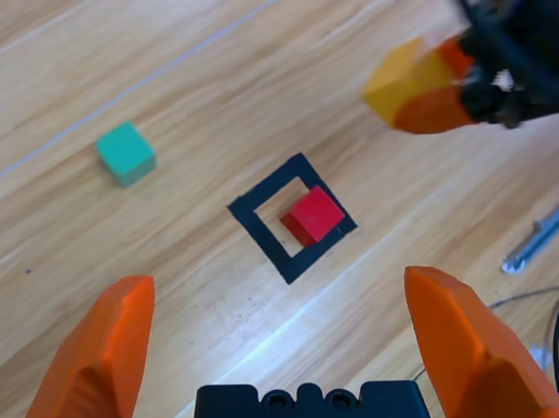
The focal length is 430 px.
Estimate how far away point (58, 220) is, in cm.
40.6
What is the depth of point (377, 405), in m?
0.076
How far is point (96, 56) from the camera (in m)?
0.429
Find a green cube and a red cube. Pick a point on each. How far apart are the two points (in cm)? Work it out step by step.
Green cube: pixel (127, 153), depth ≈ 38.4 cm
Red cube: pixel (316, 215), depth ≈ 41.3 cm
Gap in the image plane ≈ 18.3 cm
Depth gap = 41.3 − 38.4 = 2.9 cm
Total distance = √(gap in the image plane² + depth gap²) = √(18.3² + 2.9²) = 18.5 cm
